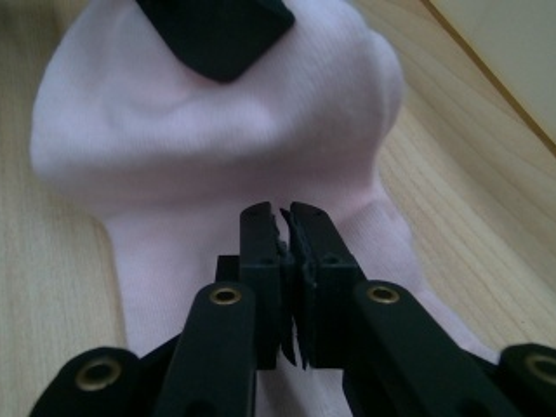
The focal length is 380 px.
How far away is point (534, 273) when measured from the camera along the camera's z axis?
12.4cm

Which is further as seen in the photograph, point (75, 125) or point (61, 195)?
point (61, 195)

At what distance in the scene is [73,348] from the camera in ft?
0.316

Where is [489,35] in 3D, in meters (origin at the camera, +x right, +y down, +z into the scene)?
(0.087, -0.072, 0.163)

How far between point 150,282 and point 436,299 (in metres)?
0.081

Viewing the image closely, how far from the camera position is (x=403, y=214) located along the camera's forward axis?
0.128 metres

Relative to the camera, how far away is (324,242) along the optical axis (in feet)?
0.254

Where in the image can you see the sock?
(228, 138)

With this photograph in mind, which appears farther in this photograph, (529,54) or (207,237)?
(529,54)

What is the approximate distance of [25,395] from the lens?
8.9 centimetres

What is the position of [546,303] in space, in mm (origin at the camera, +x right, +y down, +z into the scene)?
(80, 28, 119)

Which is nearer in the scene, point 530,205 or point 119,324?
point 119,324

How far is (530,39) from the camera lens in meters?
0.146

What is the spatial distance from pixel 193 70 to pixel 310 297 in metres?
0.052

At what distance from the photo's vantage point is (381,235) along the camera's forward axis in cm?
11.0

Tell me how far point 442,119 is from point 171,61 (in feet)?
0.374

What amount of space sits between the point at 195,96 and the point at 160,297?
0.165ft

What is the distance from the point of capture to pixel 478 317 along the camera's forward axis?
11.4 cm
